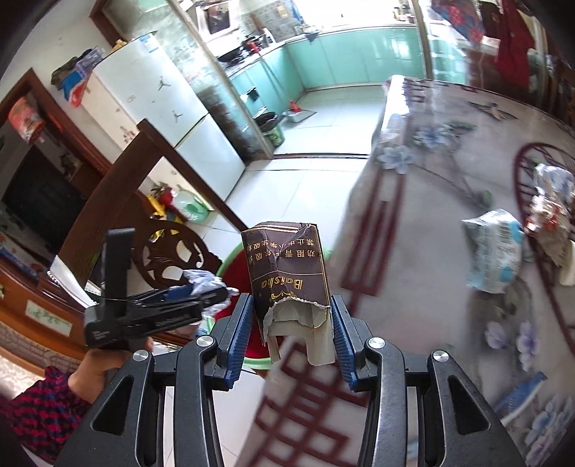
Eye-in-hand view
(1) how far away is the fridge at (161, 119) from the camera in this shot
Solution: about 107 cm
(2) Can you tell if the bin at (234, 262) is more than 20 cm away from the camera? True or false?
Solution: true
(3) From the camera's point of view, is the torn brown cigarette box at (287, 269) or point (369, 78) farther away?
Solution: point (369, 78)
(4) How far into the scene is point (213, 232), counting from the camera?
Solution: about 155 cm
(5) What's the distance between the torn brown cigarette box at (287, 269) and the bin at (234, 262)?
Solution: about 34 cm
(6) How far does point (388, 125) sit from the fridge at (161, 119)?
Solution: about 134 cm
(7) From where this photo was taken, how far away is point (465, 195)?
Solution: about 22 cm
